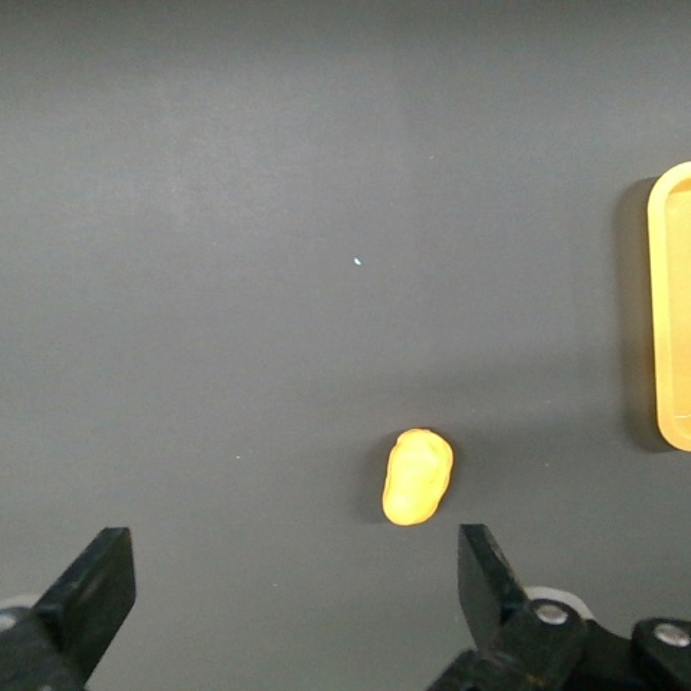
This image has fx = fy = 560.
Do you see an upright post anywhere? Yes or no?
No
Point to a potato, then give the depth in centimetres.
(418, 477), 51.1 cm
